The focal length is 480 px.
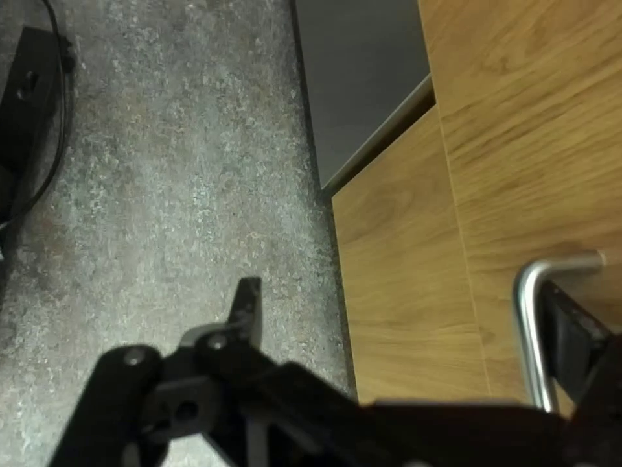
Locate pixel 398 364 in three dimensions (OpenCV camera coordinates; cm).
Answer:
(11.6, 17.5, 63.9)

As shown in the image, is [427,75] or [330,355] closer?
[427,75]

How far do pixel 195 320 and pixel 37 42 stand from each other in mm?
584

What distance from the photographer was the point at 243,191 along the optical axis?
3.004ft

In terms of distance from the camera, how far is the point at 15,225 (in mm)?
813

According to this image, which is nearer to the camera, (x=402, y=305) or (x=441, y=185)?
(x=441, y=185)

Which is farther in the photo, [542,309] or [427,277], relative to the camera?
[427,277]

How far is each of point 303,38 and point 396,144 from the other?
37.6 centimetres

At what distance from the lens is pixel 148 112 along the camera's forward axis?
0.898 meters

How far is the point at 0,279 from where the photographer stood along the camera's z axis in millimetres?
771

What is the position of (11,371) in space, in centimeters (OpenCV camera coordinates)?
(-49.9, 23.0, 77.6)

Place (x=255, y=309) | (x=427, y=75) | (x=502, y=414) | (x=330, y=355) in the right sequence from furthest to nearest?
(x=330, y=355) > (x=427, y=75) > (x=255, y=309) > (x=502, y=414)

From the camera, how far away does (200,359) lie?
0.110 meters

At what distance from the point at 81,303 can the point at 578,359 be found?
0.839m

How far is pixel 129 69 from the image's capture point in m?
0.905

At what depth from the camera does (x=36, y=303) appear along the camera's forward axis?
0.801 metres

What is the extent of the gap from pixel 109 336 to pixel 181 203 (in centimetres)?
26.9

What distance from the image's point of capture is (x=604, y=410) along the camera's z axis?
0.284 feet

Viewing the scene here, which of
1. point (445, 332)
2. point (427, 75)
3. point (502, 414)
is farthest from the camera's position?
point (445, 332)

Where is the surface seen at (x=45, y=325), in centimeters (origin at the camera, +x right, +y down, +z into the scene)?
(-45.4, 15.8, 79.9)

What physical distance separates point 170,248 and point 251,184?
7.78 inches

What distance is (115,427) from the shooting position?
0.281 ft

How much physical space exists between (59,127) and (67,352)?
1.328 feet
